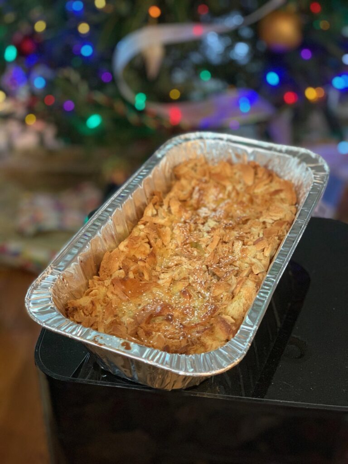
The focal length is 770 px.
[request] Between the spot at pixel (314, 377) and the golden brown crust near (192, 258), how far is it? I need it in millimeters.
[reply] 109 mm
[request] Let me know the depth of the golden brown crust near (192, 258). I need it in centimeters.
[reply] 49.8 cm
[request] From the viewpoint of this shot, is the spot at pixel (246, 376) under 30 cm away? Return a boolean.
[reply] false
